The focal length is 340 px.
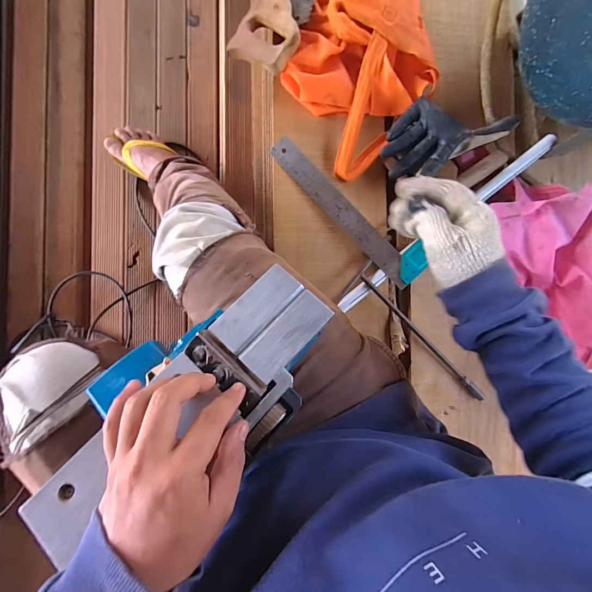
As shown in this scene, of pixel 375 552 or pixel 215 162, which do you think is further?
pixel 215 162

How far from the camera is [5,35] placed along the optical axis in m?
0.81

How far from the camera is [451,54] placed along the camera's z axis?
590 millimetres

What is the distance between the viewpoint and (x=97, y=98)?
0.79 metres

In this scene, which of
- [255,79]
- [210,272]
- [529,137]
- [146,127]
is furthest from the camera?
[146,127]

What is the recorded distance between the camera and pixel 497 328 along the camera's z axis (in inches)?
12.73

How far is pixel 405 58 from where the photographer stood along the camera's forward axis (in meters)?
0.55

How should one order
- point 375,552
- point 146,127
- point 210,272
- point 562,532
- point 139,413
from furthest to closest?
point 146,127 → point 210,272 → point 139,413 → point 375,552 → point 562,532

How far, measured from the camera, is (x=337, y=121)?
552mm

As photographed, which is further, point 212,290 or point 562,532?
point 212,290

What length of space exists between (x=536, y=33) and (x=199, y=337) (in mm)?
595

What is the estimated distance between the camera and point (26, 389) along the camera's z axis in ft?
1.17

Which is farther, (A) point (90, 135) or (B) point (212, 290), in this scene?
(A) point (90, 135)

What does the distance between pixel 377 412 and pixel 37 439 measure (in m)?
0.34

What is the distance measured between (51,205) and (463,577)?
0.95 m

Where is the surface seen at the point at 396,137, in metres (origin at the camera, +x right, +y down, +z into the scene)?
(0.154, -0.243, 0.520)

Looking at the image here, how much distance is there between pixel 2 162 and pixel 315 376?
3.071 ft

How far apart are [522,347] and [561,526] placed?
165mm

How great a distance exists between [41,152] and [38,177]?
6.0 centimetres

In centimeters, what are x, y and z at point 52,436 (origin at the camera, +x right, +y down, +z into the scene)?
(-24.2, 14.0, 33.8)

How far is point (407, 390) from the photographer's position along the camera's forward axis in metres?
0.40

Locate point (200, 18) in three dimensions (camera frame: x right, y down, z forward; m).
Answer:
(-0.235, -0.681, 0.834)

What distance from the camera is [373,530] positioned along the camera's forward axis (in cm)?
22.5
